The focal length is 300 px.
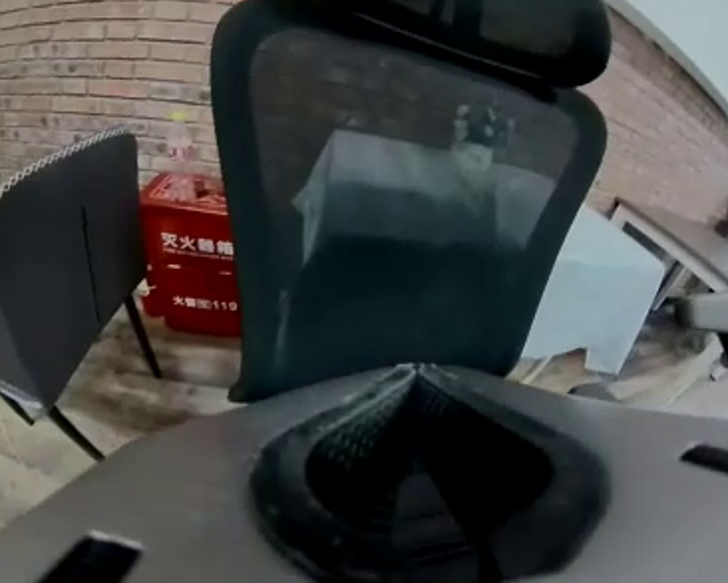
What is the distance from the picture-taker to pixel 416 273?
1.226ft

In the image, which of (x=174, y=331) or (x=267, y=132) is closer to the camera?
(x=267, y=132)

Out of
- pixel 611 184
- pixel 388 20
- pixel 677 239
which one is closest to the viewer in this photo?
pixel 388 20

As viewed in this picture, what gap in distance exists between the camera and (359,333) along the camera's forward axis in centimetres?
41.4

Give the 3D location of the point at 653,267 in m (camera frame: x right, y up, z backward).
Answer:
(0.660, 0.020, -0.508)

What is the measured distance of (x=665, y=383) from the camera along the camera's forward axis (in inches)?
43.46

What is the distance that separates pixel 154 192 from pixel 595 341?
126.8 centimetres

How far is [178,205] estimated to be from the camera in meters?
0.740

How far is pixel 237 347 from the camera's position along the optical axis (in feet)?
3.571

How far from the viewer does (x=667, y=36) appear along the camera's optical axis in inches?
18.18

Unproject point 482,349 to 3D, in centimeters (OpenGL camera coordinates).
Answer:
(18.1, -9.5, -45.1)

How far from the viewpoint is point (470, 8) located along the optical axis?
0.211 m

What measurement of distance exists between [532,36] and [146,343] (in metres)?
1.163

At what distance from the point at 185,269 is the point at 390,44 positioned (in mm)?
880

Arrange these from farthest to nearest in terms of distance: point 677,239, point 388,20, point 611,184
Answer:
1. point 611,184
2. point 677,239
3. point 388,20

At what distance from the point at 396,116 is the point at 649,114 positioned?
1.350 m

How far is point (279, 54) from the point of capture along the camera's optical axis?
23.1 cm

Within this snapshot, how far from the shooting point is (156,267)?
2.893ft

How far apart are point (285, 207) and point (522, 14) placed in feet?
1.137

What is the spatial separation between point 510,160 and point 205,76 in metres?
0.860

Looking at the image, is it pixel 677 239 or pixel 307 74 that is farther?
pixel 677 239

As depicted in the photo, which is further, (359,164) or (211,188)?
(211,188)

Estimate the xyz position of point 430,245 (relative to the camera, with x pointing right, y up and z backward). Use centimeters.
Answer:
(8.1, 5.5, -35.7)
